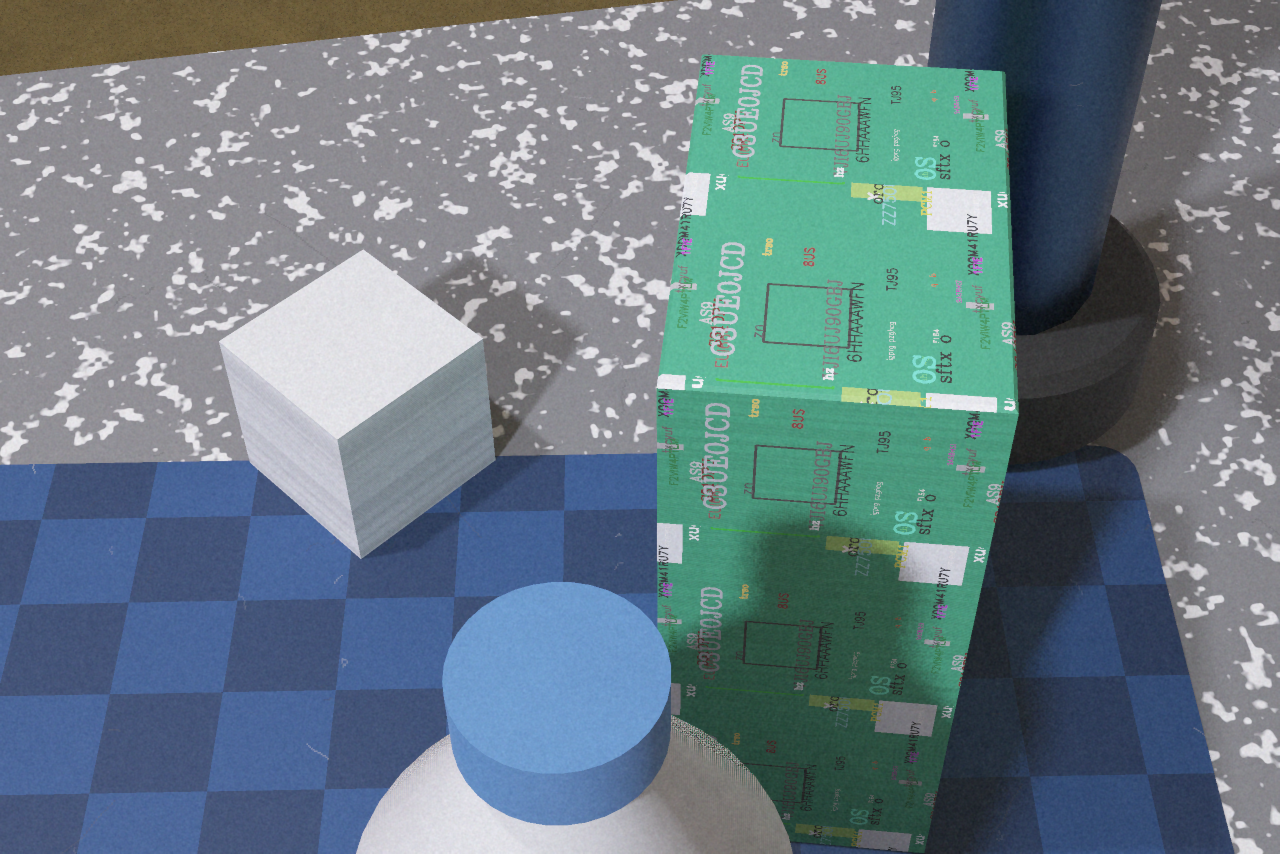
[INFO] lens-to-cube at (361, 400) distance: 470 mm
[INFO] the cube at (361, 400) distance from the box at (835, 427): 176 mm
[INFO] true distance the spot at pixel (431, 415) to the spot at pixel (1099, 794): 193 mm
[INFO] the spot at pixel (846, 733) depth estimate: 402 mm
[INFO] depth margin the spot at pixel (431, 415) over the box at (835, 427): 157 mm
